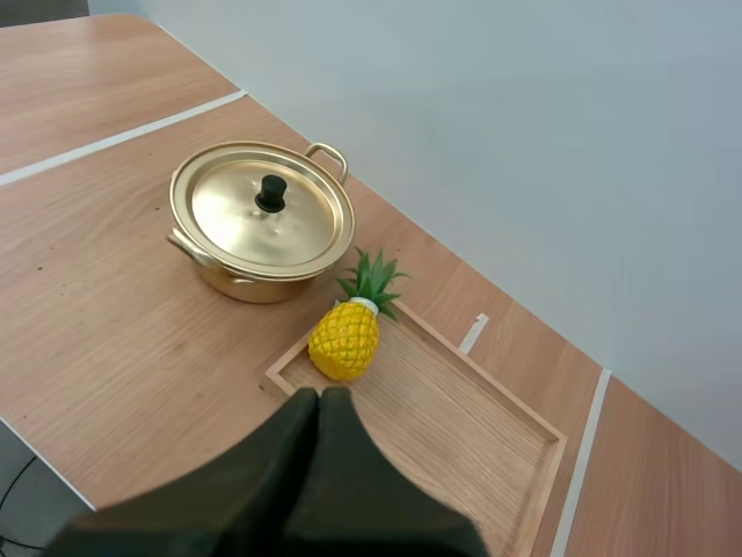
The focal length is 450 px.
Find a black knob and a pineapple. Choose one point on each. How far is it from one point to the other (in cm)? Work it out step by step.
Black knob: pixel (269, 200), depth ~ 40.6 cm
Pineapple: pixel (343, 342), depth ~ 37.1 cm
Difference across the image ~ 14.2 cm
Depth difference = 40.6 - 37.1 = 3.5 cm
Straight-line distance = sqrt(difference across the image**2 + depth difference**2) = sqrt(14.2**2 + 3.5**2) = 14.6 cm
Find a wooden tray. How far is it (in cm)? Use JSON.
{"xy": [449, 426], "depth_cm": 42.4}
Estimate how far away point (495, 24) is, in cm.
41.7
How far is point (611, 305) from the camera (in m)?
0.510
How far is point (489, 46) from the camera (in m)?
0.431
